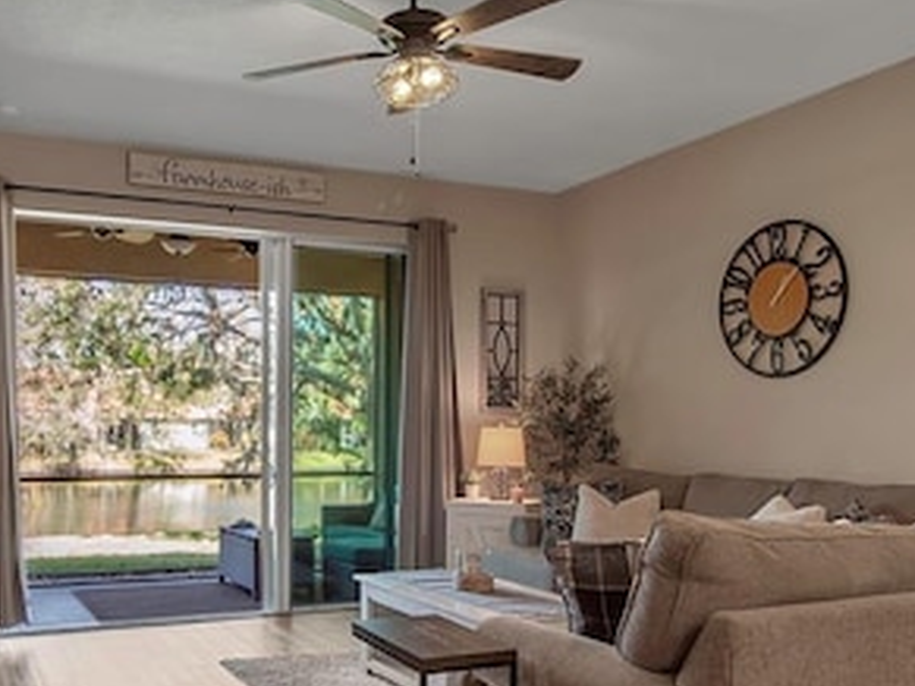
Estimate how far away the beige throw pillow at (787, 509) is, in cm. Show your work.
Edges: (750, 516), (827, 516)
Actual span ≈ 34.8 cm
Apparent span = 827 - 750 = 77 px
Focal length ≈ 950 px
Depth = focal length * actual span / apparent span = 950 * 34.8 / 77 = 429.4 cm
